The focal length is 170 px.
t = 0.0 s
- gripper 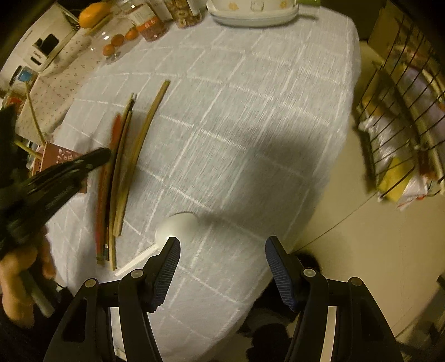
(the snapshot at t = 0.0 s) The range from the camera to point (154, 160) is 19.5 cm.
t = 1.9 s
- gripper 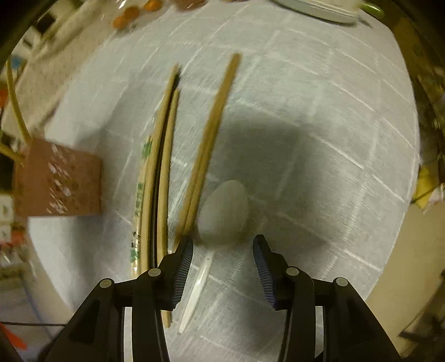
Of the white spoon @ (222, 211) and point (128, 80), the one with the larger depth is point (128, 80).
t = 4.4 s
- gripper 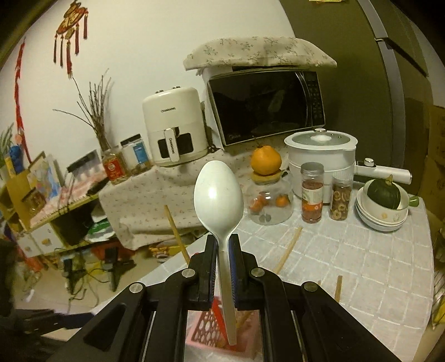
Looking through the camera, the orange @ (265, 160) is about 38.9 cm away.
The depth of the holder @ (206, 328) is 17.8 cm.
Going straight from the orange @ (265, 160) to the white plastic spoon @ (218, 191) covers 29.8 cm.
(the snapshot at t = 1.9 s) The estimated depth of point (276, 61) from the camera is 12.4 cm.
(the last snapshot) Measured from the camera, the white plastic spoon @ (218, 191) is 12.0 cm away.
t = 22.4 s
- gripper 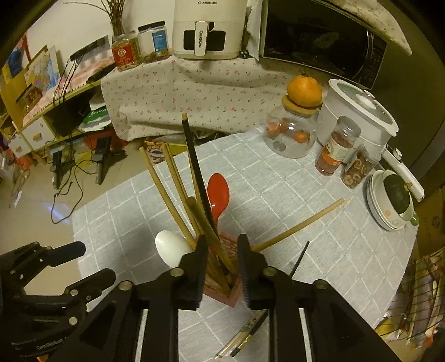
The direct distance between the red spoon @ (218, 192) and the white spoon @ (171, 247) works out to 7.4 cm.
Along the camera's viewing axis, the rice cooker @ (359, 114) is 25.5 cm out.
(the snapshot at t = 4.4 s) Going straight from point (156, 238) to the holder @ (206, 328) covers 56.8 cm.
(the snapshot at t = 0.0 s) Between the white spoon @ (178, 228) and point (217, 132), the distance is 11.5 cm.
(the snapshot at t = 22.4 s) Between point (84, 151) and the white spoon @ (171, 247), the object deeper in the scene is point (84, 151).
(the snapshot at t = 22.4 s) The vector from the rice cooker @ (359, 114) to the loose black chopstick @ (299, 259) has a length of 33.4 cm.
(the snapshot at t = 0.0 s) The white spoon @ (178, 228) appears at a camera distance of 18.0 cm.
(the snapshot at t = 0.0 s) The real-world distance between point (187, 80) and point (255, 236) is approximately 22.2 cm.
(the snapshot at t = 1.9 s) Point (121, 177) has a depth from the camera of 14.6 cm.
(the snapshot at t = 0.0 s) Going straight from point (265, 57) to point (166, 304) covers 35.1 cm.
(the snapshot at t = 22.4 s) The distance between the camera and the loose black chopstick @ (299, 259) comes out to 27.3 cm.
